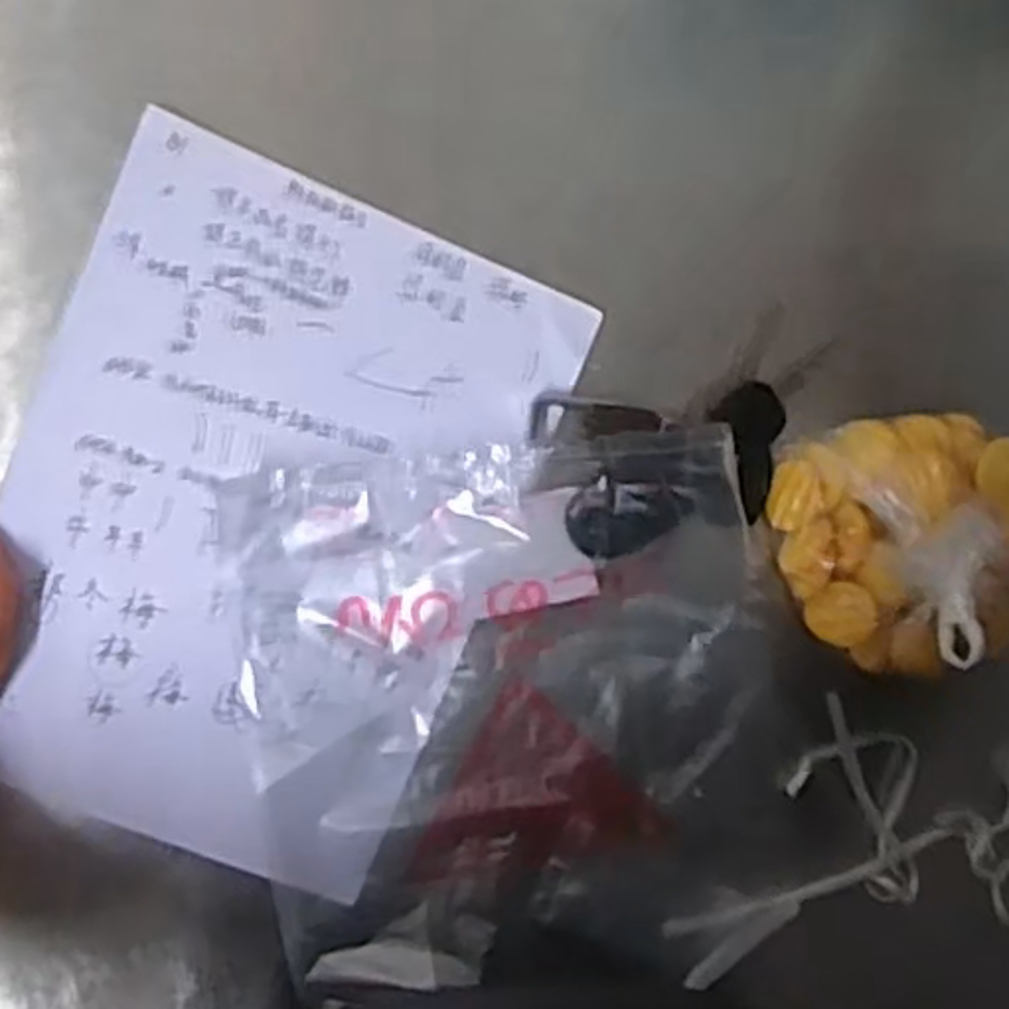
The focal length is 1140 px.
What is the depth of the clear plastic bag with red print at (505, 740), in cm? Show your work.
Edge pixels: (479, 443), (479, 977)
True size ≈ 22.2 cm
Size in pixels = 977 - 443 = 534 px
Distance from the camera = focal length × true size / size in pixels = 1140 × 22.2 / 534 = 47.4 cm
